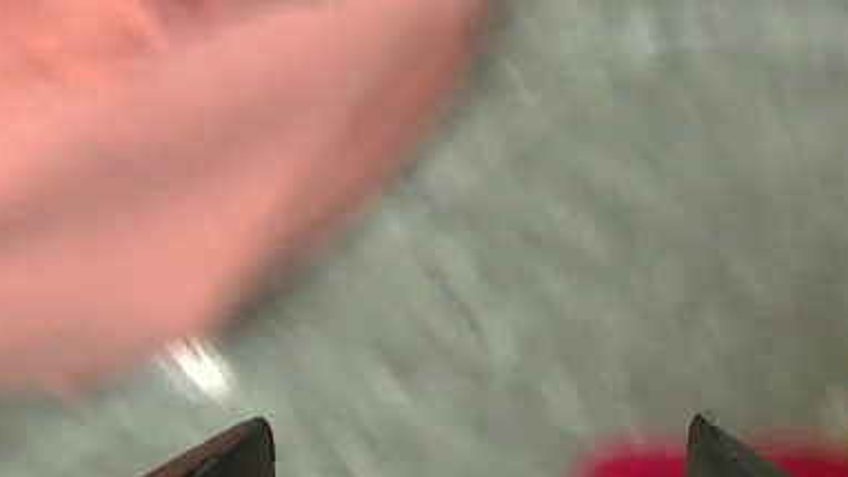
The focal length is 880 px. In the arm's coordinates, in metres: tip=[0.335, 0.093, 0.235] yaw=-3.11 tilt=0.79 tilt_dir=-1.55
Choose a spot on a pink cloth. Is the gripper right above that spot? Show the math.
Pink cloth: at (85, 21)
Spot straight below the gripper: (495, 328)
Offset right in the picture ≈ -0.148 m
Offset up in the picture ≈ 0.118 m
Picture right, in the arm's axes = (cos(yaw), sin(yaw)) = (cos(-3.11), sin(-3.11)) = (-1.000, -0.032)
Picture up, in the arm's axes = (-sin(yaw), cos(yaw)) = (0.032, -1.000)
Move = offset right × picture right + offset up × picture up = -0.148 × (-1.000, -0.032) + 0.118 × (0.032, -1.000) = (0.152, -0.113) m
New position = tip + move = (0.335, 0.093) + (0.152, -0.113) = (0.487, -0.020) m
Length of the move = √(0.152² + (-0.113)²) = 0.189 m
Lined up (within 0.02 m)? 0.189 ≥ 0.02, so no
